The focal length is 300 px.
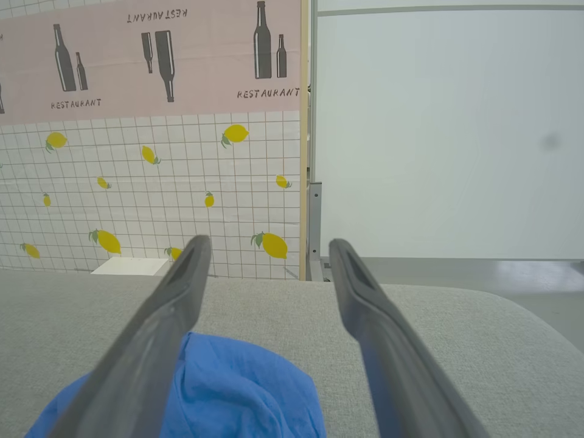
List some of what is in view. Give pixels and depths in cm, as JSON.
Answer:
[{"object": "garment", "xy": [234, 389], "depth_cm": 20.2}]

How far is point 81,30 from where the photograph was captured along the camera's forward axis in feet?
2.57

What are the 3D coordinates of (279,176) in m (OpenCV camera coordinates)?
(-0.039, -0.128, 0.910)

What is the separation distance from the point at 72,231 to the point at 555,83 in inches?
64.48

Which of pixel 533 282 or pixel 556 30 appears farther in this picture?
pixel 533 282

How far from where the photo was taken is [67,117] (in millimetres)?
865

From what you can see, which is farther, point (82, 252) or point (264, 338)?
point (82, 252)

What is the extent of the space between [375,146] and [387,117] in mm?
95

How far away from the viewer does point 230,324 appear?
0.37m

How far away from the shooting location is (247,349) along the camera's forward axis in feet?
0.81

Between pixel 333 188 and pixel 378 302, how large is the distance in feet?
3.33

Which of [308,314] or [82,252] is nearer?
[308,314]

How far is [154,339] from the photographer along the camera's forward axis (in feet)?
0.23

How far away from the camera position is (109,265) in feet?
3.21

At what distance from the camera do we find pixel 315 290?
0.46m

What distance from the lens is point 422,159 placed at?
1.04 metres

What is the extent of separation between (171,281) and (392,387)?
0.06 meters

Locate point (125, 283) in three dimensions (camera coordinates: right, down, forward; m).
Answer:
(-0.269, 0.105, 0.461)
